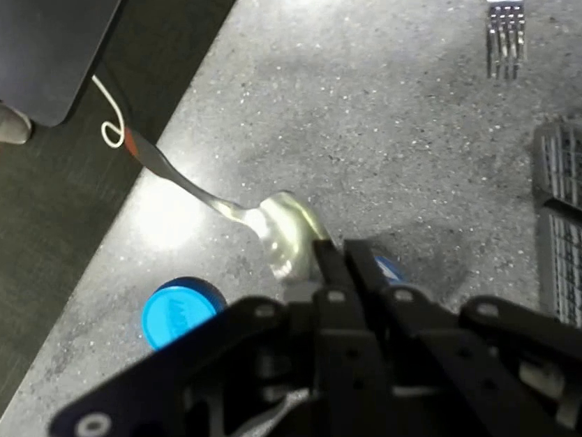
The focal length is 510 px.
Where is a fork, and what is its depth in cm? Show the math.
Pixel: (506, 26)
Endpoints: (487, 22), (525, 22)
Apparent size = 525 - 487 = 38 px
True size: about 2.7 cm
Depth = focal length * true size / apparent size = 510 * 2.7 / 38 = 36.2 cm
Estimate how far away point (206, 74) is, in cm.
42.9
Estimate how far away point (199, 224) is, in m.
0.460
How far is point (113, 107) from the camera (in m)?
1.335
